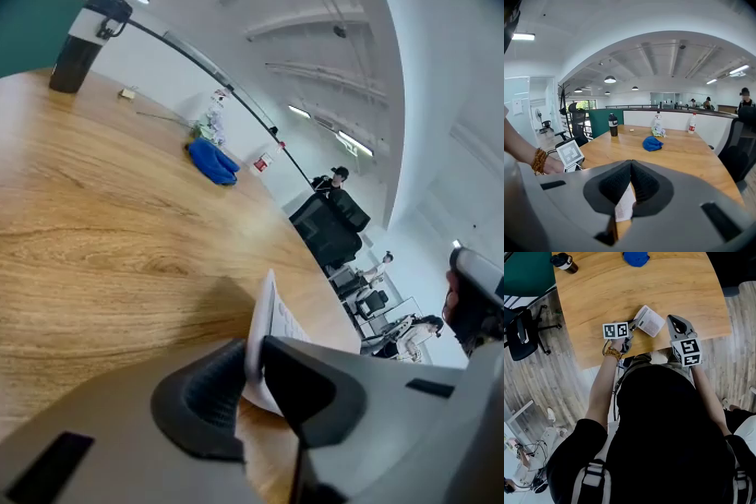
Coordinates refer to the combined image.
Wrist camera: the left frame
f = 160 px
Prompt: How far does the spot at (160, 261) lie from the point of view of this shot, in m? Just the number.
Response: 0.132

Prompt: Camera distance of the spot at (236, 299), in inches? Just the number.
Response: 6.9

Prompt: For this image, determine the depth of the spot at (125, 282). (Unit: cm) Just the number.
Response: 9.8

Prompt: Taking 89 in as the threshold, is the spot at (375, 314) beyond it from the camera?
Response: yes

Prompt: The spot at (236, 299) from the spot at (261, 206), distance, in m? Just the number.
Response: 0.383

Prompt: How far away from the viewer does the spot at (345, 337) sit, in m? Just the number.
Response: 0.379

